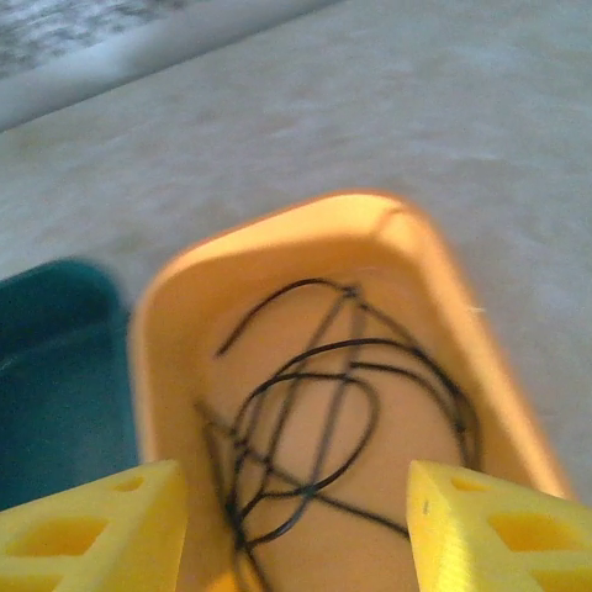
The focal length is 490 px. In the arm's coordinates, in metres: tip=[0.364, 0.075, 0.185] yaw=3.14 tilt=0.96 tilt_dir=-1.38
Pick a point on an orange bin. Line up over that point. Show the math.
Orange bin: pixel (371, 241)
Spot straight below the gripper: (387, 527)
Error right in the image ≈ 0.008 m (measured in the arm's xy plane; from this camera angle, the point appears left of the landing spot)
Error up in the image ≈ 0.149 m
Image right, in the arm's axes = (cos(yaw), sin(yaw)) = (cos(3.14), sin(3.14)) = (-1.000, 0.002)
Image up, in the arm's axes = (-sin(yaw), cos(yaw)) = (-0.002, -1.000)
Move = error right × image right + error up × image up = 0.008 × (-1.000, 0.002) + 0.149 × (-0.002, -1.000) = (-0.008, -0.149) m
Target = tip + move = (0.364, 0.075) + (-0.008, -0.149) = (0.356, -0.074) m
Distance to move = √((-0.008)² + (-0.149)²) = 0.149 m
Lined up to begin with (within 0.02 m)? 0.149 ≥ 0.02, so no
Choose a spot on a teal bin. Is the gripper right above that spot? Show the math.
Teal bin: pixel (15, 401)
Spot straight below the gripper: (387, 527)
Error right in the image ≈ -0.243 m
Error up in the image ≈ 0.082 m
Image right, in the arm's axes = (cos(yaw), sin(yaw)) = (cos(3.14), sin(3.14)) = (-1.000, 0.002)
Image up, in the arm's axes = (-sin(yaw), cos(yaw)) = (-0.002, -1.000)
Move = error right × image right + error up × image up = -0.243 × (-1.000, 0.002) + 0.082 × (-0.002, -1.000) = (0.243, -0.082) m
Target = tip + move = (0.364, 0.075) + (0.243, -0.082) = (0.607, -0.007) m
Distance to move = √(0.243² + (-0.082)²) = 0.256 m
Lined up (within 0.02 m)? 0.256 ≥ 0.02, so no
